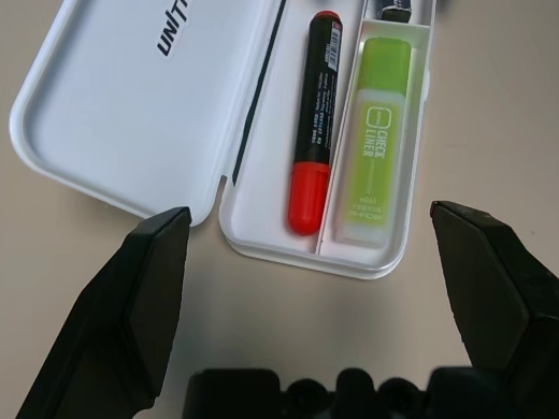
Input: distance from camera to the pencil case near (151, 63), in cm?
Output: 18.3 centimeters
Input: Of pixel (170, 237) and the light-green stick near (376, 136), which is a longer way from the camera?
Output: the light-green stick near (376, 136)
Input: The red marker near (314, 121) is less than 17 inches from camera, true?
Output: yes
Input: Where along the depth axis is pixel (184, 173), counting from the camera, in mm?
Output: 192 millimeters
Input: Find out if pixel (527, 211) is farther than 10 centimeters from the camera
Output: yes
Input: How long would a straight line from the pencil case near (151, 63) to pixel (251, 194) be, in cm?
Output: 7.4 centimeters
